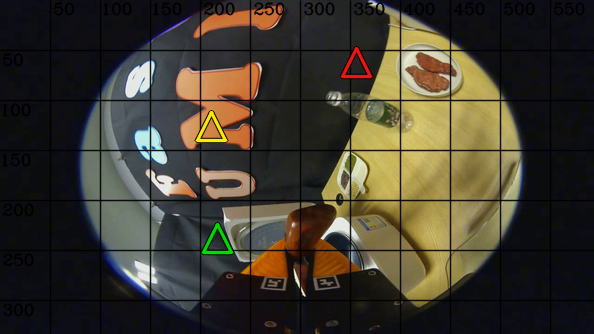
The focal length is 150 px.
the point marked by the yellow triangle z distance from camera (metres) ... 0.45
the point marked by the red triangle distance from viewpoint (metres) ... 0.34
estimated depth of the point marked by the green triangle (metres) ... 0.81
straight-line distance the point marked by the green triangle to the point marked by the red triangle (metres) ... 1.28
